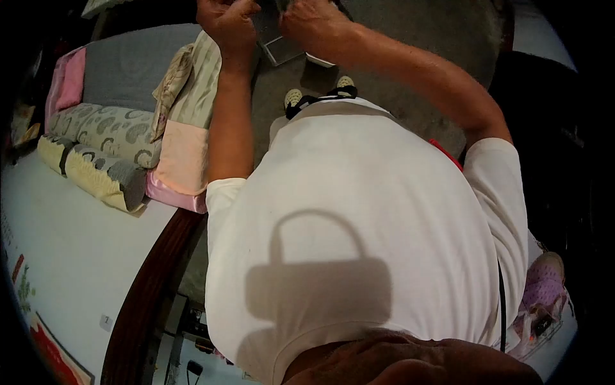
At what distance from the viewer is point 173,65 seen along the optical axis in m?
0.50

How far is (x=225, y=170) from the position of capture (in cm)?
30.1

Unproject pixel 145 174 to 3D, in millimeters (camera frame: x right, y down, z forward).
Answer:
(-745, -122, 708)

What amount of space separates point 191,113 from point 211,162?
51.6 cm

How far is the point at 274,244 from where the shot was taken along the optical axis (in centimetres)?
18.0

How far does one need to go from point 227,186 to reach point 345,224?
0.714 feet

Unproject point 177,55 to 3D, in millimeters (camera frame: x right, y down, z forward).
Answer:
(-484, -558, 488)

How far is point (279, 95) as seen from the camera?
1132 mm

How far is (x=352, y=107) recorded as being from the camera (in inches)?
11.50

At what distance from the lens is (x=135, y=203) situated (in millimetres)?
666

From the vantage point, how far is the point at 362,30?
6.41 inches

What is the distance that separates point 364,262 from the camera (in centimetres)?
13.5

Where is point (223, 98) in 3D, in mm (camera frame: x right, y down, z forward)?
(-114, -146, 239)

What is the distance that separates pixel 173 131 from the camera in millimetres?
633

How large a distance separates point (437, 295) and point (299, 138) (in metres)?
0.24

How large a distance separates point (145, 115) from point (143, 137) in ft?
0.76
